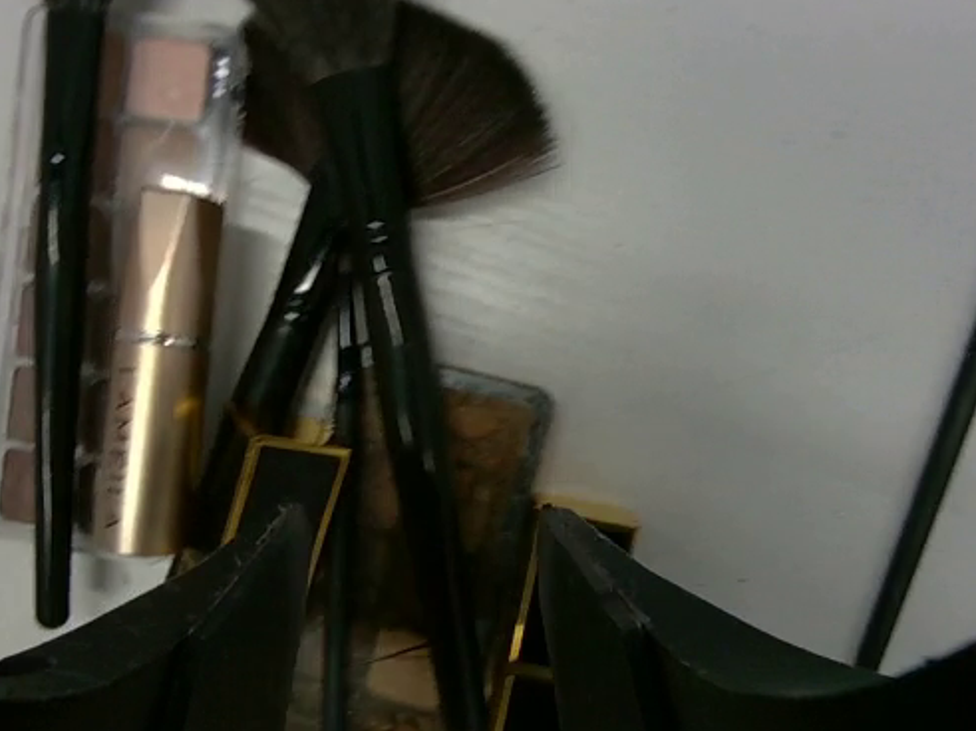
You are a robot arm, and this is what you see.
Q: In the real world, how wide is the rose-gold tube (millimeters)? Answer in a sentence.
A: The span of the rose-gold tube from edge to edge is 22 mm.
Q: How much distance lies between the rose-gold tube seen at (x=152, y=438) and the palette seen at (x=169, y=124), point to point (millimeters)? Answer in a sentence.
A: The direct distance between the rose-gold tube seen at (x=152, y=438) and the palette seen at (x=169, y=124) works out to 77 mm.
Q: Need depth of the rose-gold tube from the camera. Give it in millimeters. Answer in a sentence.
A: Looking through the camera, the rose-gold tube is about 172 mm away.
